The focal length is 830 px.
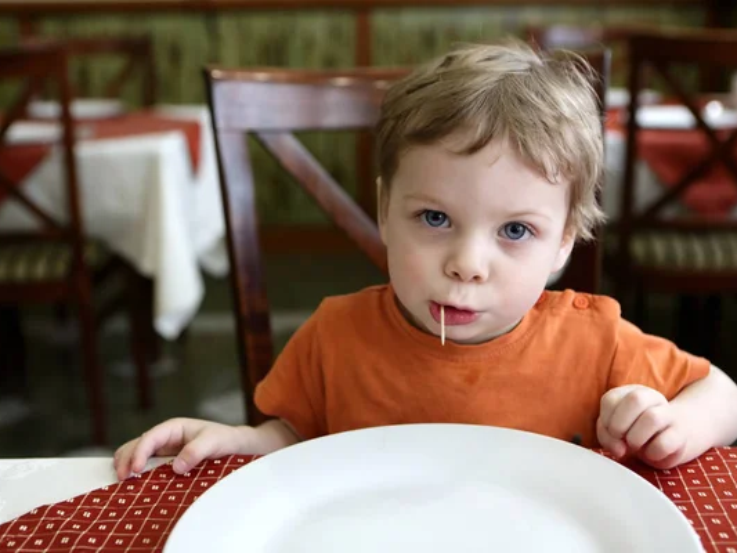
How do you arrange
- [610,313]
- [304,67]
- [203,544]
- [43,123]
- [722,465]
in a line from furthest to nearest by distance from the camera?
[304,67] > [43,123] > [610,313] > [722,465] > [203,544]

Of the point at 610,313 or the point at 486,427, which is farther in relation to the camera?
the point at 610,313

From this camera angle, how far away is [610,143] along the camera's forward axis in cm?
201

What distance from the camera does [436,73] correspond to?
742mm

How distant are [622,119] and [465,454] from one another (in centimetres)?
189

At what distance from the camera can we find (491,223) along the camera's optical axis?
653 millimetres

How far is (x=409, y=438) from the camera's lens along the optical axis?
2.03 feet

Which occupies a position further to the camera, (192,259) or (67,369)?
(67,369)

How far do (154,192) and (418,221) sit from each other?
1458 millimetres

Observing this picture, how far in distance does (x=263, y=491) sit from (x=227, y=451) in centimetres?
14

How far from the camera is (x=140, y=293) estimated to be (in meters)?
2.31

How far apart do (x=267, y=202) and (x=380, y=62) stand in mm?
831

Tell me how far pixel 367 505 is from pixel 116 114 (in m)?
2.24

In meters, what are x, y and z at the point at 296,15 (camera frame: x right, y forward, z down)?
(-0.33, 3.79, -1.19)

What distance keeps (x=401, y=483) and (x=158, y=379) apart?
2.12m

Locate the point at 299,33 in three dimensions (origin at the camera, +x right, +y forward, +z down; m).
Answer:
(-0.32, 3.81, -1.11)

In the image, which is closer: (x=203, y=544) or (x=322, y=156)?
(x=203, y=544)

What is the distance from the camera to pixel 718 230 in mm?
2047

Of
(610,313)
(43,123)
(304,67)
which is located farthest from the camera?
(304,67)

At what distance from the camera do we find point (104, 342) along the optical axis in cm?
292

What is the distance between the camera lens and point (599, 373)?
783 mm

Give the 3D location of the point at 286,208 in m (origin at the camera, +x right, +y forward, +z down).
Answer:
(-0.38, 3.92, -0.32)

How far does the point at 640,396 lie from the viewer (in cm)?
64
